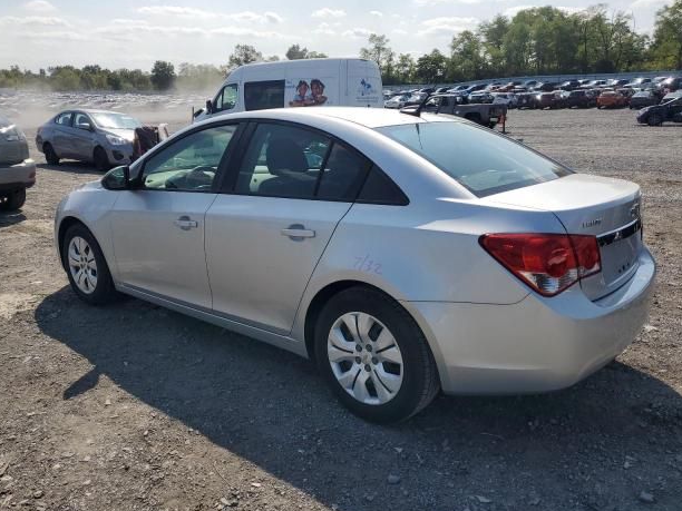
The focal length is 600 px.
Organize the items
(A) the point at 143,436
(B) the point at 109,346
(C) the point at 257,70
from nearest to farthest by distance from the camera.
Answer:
(A) the point at 143,436 → (B) the point at 109,346 → (C) the point at 257,70

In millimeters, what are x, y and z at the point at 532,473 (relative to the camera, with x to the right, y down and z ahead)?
(897, 1025, 2786)

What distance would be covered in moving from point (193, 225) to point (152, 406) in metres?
1.16

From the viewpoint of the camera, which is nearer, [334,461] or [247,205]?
[334,461]

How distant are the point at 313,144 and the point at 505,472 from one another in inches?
80.0

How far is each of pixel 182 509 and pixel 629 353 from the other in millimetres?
2952

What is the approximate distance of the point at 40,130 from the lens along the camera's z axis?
53.2ft

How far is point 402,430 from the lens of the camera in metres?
3.16

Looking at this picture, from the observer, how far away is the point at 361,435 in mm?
3131

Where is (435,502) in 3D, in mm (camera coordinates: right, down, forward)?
(414, 1087, 2612)

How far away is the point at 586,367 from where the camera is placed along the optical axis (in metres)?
2.77

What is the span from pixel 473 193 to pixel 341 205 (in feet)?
2.32

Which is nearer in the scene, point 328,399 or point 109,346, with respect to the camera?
point 328,399

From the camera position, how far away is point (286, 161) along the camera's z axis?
3.62m

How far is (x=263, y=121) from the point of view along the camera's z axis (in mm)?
3785

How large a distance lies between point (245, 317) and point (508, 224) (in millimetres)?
1790

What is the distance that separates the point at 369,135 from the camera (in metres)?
3.31

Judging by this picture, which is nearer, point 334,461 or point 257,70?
point 334,461

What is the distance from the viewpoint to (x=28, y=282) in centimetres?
580

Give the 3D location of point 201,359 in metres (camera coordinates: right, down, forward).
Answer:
(-0.96, 0.71, 4.08)

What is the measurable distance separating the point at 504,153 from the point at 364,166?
0.98m

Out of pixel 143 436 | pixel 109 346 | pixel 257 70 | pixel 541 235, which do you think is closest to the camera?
pixel 541 235

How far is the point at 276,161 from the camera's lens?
3668 mm
